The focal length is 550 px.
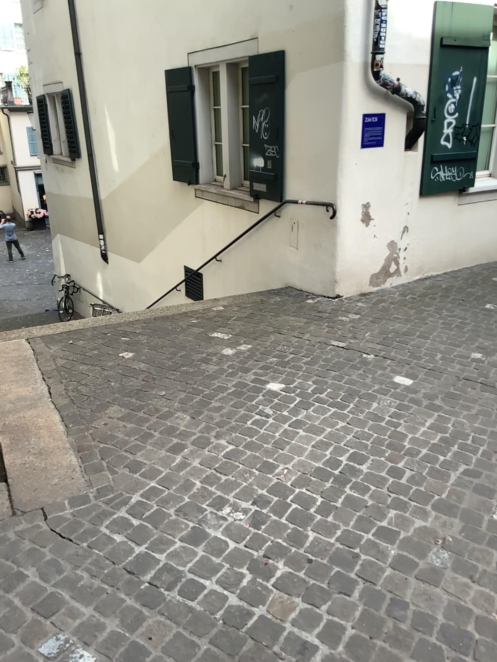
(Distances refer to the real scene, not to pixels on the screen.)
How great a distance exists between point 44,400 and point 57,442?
537mm

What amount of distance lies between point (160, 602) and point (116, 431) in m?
1.23

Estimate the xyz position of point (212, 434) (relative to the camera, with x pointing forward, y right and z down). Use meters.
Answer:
(2.92, -0.19, 0.59)

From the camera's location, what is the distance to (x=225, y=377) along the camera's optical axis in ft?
11.7

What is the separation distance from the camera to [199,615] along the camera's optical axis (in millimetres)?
1808

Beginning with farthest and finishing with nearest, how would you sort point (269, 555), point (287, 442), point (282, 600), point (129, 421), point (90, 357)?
point (90, 357), point (129, 421), point (287, 442), point (269, 555), point (282, 600)

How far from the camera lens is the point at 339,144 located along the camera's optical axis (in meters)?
4.79

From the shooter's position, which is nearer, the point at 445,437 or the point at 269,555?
the point at 269,555

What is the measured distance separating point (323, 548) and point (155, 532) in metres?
0.66

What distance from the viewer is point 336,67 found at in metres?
4.74

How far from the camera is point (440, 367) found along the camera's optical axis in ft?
12.0

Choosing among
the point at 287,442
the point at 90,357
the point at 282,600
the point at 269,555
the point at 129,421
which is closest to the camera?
the point at 282,600

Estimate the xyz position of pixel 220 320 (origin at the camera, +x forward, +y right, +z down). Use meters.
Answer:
(4.61, -0.23, -0.03)

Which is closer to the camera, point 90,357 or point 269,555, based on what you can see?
point 269,555

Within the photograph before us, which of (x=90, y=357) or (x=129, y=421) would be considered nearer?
(x=129, y=421)

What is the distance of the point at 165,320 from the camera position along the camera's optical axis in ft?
15.3

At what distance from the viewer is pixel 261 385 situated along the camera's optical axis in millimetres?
3455

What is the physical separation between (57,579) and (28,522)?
1.28 feet

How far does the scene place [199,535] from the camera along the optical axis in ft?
7.11

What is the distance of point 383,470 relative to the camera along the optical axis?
2596mm

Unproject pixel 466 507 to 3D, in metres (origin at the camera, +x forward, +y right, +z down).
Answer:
(2.35, 0.93, 0.78)

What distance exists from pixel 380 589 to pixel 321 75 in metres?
4.37

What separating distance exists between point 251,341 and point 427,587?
2416mm
